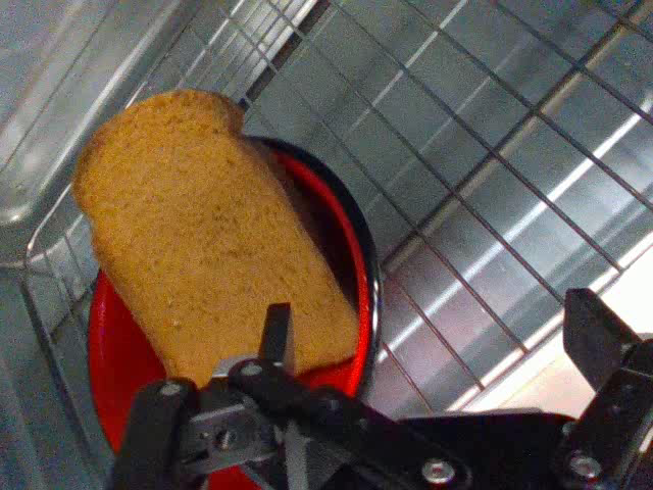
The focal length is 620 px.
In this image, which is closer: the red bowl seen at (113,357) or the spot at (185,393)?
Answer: spot at (185,393)
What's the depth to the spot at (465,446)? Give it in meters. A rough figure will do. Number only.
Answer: 0.11
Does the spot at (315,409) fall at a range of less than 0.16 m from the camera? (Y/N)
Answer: Y
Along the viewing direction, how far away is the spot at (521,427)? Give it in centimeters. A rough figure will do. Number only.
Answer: 11
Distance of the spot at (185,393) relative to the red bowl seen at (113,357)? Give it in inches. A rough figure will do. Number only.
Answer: 8
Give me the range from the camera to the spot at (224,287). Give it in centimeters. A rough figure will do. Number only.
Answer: 29
